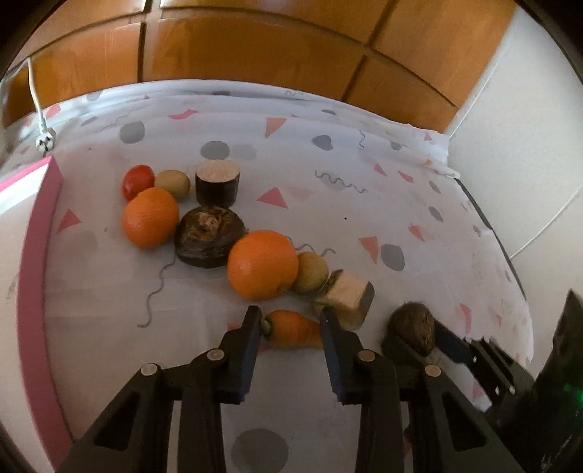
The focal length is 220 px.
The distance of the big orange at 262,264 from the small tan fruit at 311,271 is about 34mm.
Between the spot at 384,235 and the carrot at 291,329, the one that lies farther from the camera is the spot at 384,235.
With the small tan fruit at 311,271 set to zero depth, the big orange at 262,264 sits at -20mm.
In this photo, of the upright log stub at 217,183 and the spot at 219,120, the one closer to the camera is the upright log stub at 217,183.
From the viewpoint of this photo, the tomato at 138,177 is 130mm away.
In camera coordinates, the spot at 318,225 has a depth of 185mm.
